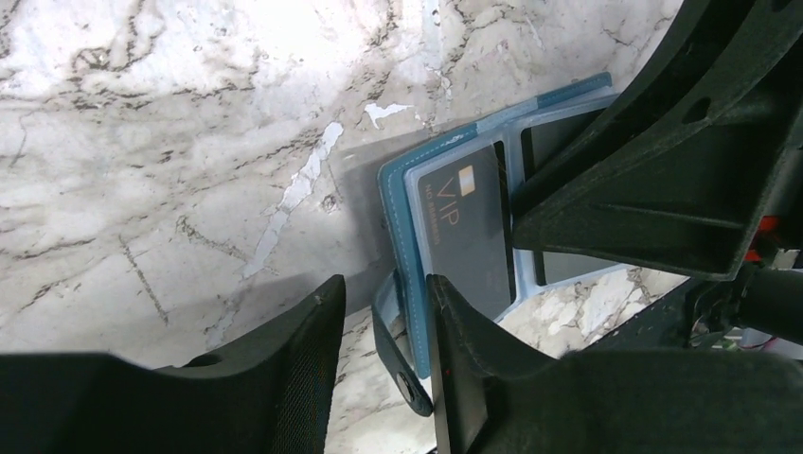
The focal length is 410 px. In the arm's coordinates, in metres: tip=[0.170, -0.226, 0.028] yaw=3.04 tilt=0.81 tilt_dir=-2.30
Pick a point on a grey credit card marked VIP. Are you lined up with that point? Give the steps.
Grey credit card marked VIP: pixel (458, 188)
Going straight down, the gripper lands at: (358, 266)
Gap right in the picture ≈ 0.038 m
Gap up in the picture ≈ 0.031 m
Picture right, in the arm's axes = (cos(yaw), sin(yaw)) = (cos(3.04), sin(3.04)) = (-0.995, 0.101)
Picture up, in the arm's axes = (-sin(yaw), cos(yaw)) = (-0.101, -0.995)
Move = gap right × picture right + gap up × picture up = 0.038 × (-0.995, 0.101) + 0.031 × (-0.101, -0.995) = (-0.041, -0.027) m
New position = tip + move = (0.170, -0.226) + (-0.041, -0.027) = (0.129, -0.253) m
Length of the move = √((-0.041)² + (-0.027)²) = 0.049 m
Lined up (within 0.02 m)? 0.049 ≥ 0.02, so no
